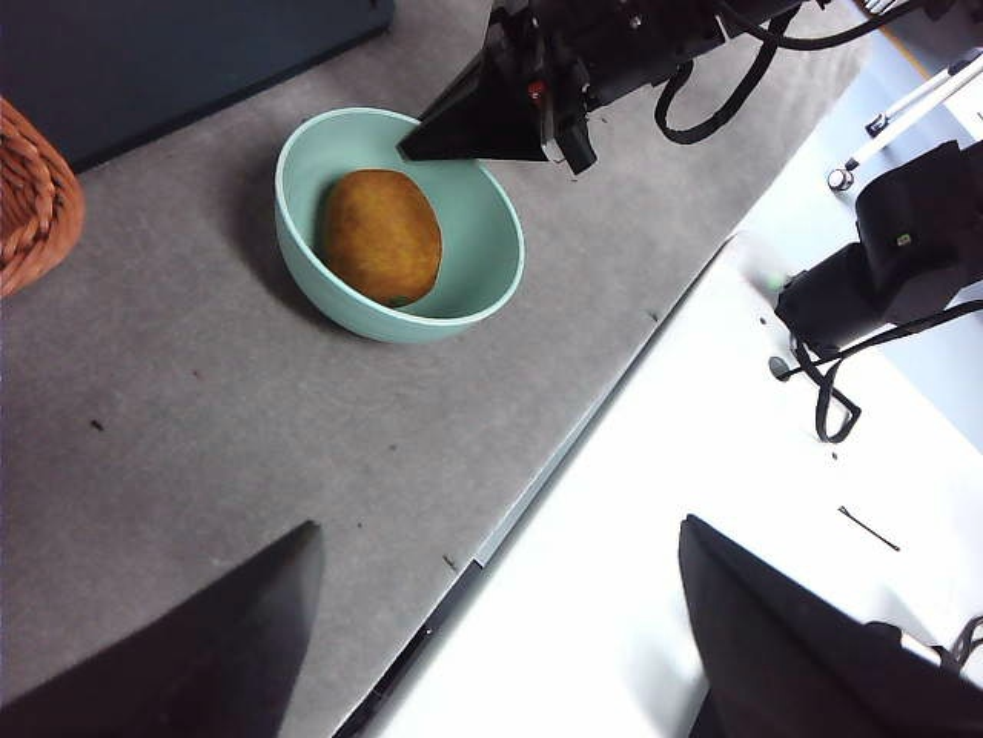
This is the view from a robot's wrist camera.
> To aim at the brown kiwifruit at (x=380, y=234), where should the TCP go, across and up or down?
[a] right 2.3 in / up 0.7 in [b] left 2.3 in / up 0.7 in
[b]
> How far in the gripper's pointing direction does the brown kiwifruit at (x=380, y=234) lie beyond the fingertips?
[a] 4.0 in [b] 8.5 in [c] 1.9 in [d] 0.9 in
[b]
